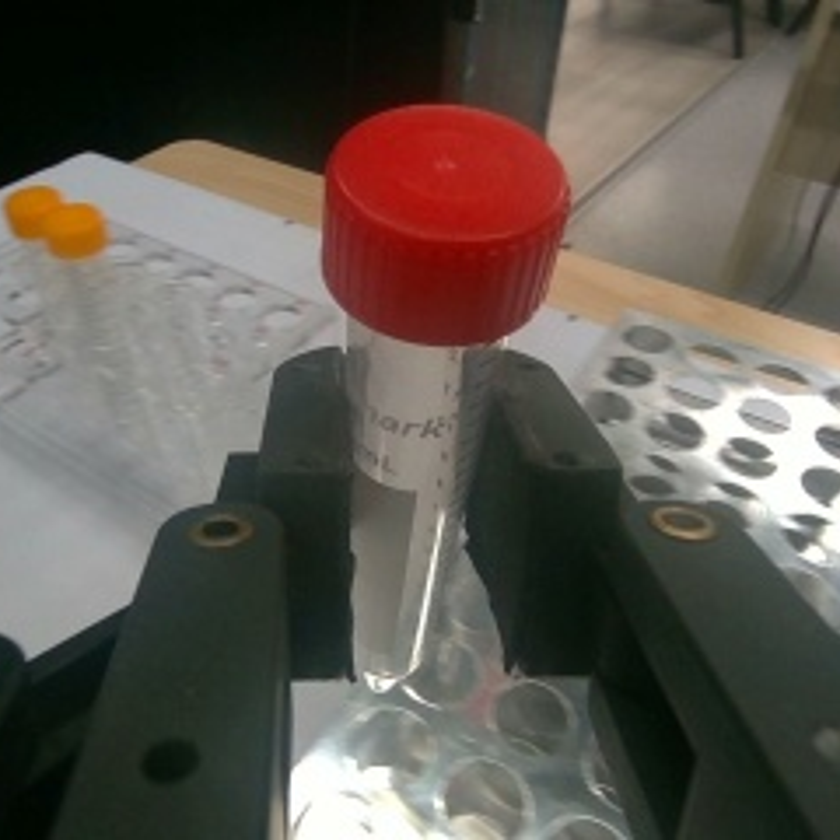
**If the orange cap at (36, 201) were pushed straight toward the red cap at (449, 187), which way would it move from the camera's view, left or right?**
right

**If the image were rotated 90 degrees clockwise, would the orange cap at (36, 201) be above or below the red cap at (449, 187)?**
above

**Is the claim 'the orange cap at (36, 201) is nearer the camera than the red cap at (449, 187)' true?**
no

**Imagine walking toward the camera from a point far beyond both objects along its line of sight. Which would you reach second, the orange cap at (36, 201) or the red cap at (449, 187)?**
the red cap

